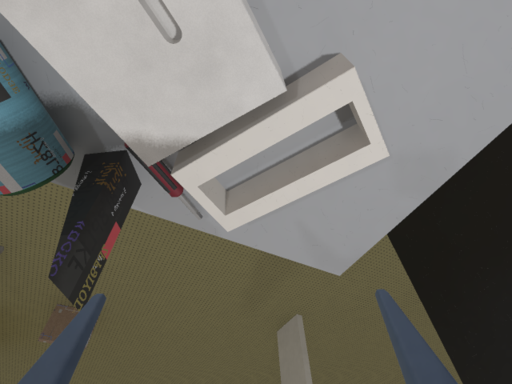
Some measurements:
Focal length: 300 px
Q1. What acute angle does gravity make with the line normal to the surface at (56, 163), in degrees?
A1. 71

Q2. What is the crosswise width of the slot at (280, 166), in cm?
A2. 4.1

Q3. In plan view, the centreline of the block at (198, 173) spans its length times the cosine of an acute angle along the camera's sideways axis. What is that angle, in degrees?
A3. 32

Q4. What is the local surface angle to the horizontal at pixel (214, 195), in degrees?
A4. 90

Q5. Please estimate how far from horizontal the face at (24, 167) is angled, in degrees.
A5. 38

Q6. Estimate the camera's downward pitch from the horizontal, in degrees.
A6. 51

